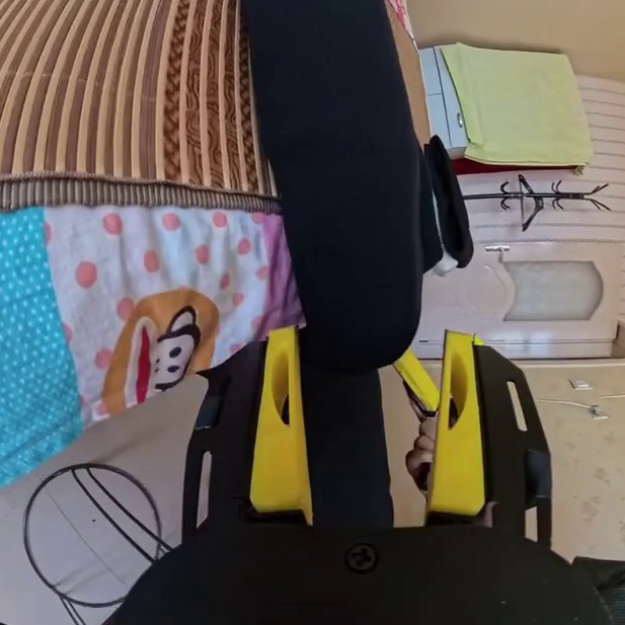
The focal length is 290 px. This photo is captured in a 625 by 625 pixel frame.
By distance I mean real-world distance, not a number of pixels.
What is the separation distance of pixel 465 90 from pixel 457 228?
76.19 inches

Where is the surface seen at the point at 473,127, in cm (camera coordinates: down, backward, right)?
(-148.2, -172.5, 115.8)

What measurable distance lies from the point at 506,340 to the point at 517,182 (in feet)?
5.111

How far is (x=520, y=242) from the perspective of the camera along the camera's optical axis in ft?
6.954

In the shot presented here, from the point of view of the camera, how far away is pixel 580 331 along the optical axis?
6.495 ft

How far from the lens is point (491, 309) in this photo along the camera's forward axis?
2442mm

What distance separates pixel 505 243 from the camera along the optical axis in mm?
2198

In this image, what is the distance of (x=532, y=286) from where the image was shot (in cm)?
217.0

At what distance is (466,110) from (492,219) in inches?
39.89

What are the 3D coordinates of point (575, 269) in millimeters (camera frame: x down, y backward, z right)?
(-461, -1894, 2399)

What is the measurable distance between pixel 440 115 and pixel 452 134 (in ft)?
0.628

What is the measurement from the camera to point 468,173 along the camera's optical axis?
7.130 ft

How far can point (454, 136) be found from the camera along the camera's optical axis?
1816 millimetres

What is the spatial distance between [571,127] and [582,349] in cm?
215.0

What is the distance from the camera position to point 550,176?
1.775 meters

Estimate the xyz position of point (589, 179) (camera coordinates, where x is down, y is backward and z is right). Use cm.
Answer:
(-128.8, -159.6, 236.4)

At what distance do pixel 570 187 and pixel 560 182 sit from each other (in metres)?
0.110

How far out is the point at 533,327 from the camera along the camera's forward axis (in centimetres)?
225.3
